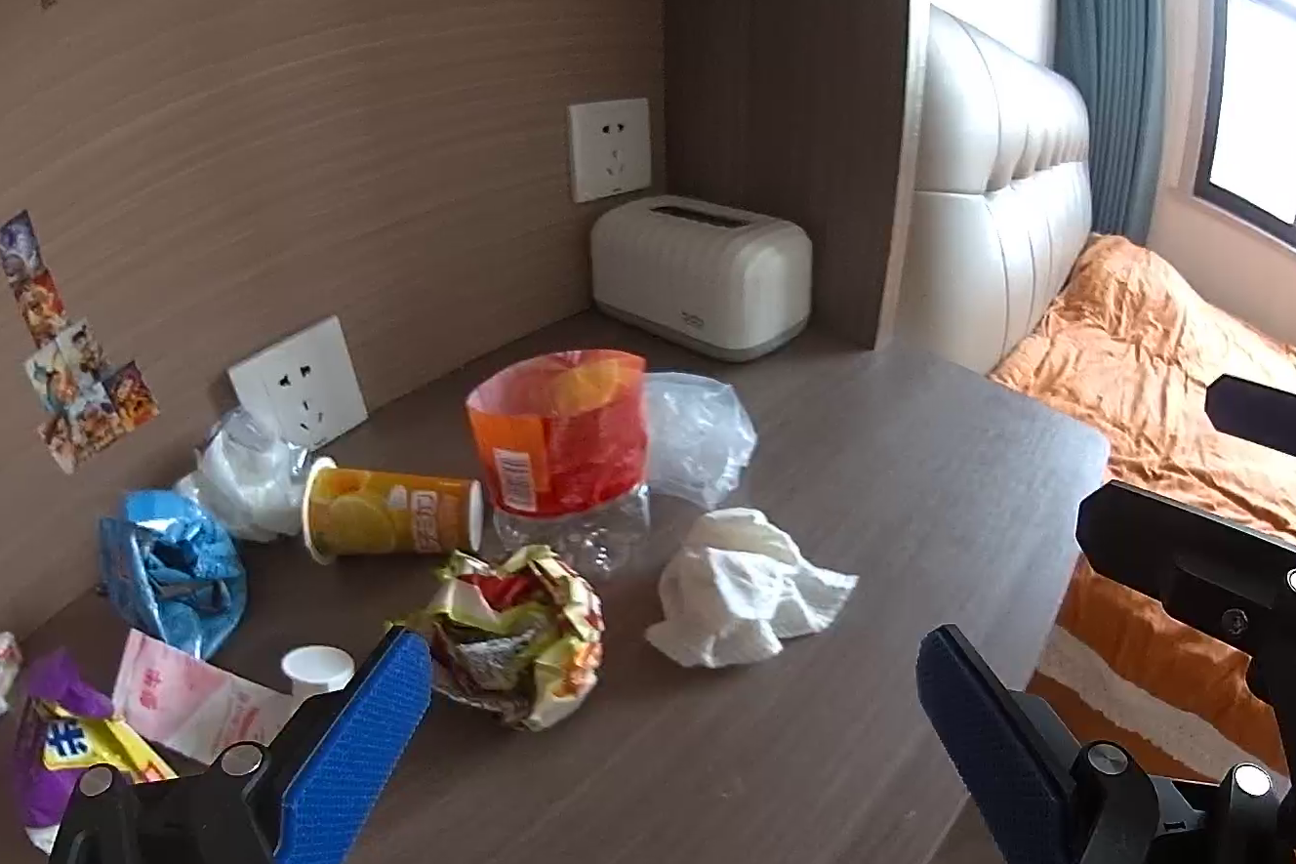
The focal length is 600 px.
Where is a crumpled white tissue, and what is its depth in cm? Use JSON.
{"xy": [746, 591], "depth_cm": 22.9}
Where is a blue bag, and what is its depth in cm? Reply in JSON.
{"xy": [170, 571], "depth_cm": 21.5}
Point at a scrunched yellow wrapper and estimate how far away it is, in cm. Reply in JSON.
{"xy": [521, 639], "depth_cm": 20.3}
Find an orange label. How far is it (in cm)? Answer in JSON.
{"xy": [565, 433], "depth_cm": 23.3}
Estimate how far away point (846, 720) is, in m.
0.225
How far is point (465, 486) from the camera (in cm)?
28.7
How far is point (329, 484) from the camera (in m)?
0.272
